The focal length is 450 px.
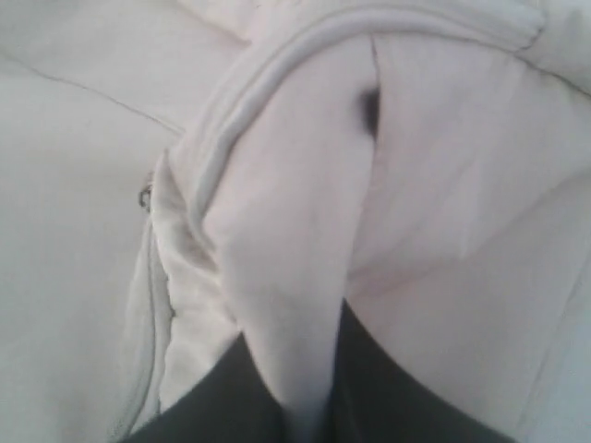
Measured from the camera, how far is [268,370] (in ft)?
0.258

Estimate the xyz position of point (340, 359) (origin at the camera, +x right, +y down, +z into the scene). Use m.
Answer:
(0.008, 0.028, 0.082)

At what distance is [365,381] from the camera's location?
0.075 metres

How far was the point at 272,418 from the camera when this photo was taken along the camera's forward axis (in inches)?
2.55

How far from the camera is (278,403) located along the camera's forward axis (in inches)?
2.70

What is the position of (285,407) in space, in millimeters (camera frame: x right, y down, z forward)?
(-1, 31, 69)

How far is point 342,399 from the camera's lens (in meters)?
0.069

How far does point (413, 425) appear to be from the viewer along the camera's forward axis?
61mm

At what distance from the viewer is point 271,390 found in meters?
0.072

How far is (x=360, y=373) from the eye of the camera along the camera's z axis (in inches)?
3.04

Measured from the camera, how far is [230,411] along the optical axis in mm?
67

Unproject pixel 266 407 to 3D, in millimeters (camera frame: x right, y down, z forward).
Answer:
(-4, 30, 67)
